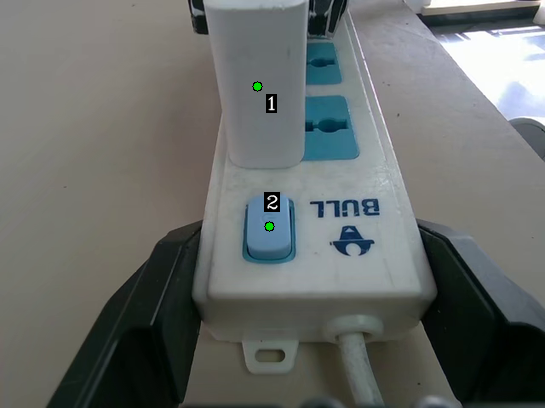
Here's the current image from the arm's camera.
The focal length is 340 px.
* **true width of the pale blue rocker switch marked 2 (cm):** 1.1
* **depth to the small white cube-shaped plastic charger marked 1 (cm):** 8.5
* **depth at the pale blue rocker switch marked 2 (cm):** 8.5
